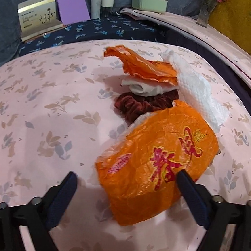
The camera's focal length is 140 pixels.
1. Depth ordering question: the crinkled orange wrapper near [159, 168] in front of the dark red scrunchie near [143, 104] relative to the camera? Return a boolean.
true
2. Give me the depth of the spot at [178, 36]. Report lengths in millimeters. Just the number.
586
3. From the camera, how far is the spot at [41, 188], in millimeters? Just the number.
116
4. Is the spot at [157, 108] farther from the camera than the spot at [120, 178]? Return a boolean.
true
